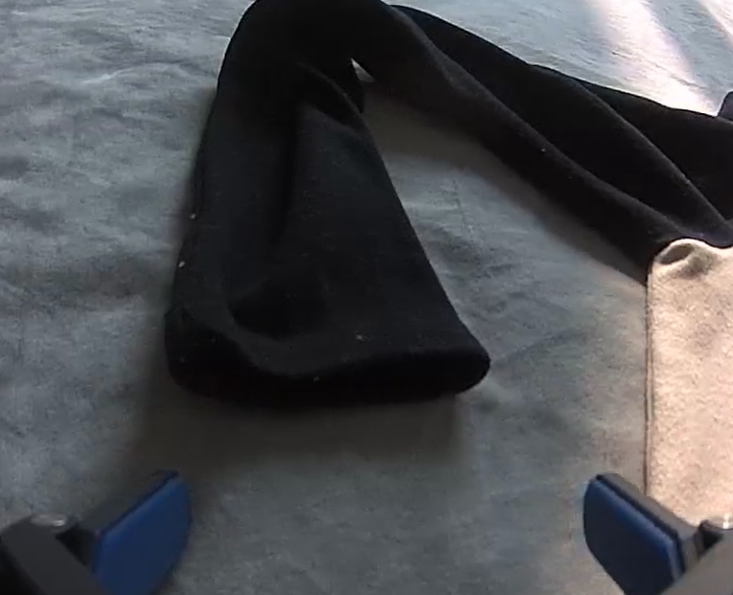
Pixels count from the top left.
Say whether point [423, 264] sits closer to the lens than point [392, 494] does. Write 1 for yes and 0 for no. 0
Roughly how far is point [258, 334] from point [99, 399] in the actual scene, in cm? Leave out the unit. 4.5
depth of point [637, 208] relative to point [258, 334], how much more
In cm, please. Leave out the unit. 7.2
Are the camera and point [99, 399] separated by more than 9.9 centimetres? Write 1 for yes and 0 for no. 1
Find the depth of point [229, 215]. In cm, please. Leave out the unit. 21.2
